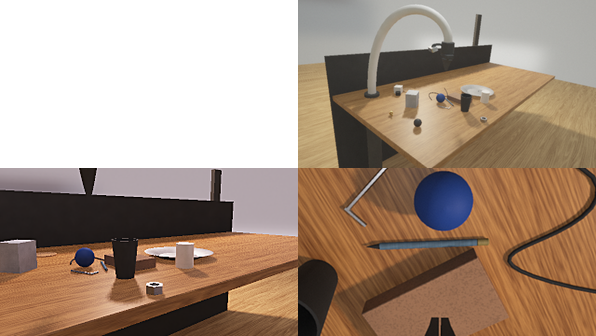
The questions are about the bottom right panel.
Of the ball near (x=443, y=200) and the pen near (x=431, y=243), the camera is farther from the pen.
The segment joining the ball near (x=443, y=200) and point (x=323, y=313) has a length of one hundred forty-nine millimetres.
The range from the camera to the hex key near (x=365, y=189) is three hundred six millimetres.
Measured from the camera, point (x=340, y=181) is three hundred six millimetres away.
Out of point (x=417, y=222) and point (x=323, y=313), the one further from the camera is point (x=417, y=222).
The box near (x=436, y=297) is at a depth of three hundred thirty-one millimetres.
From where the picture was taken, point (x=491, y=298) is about three hundred thirty-six millimetres away.
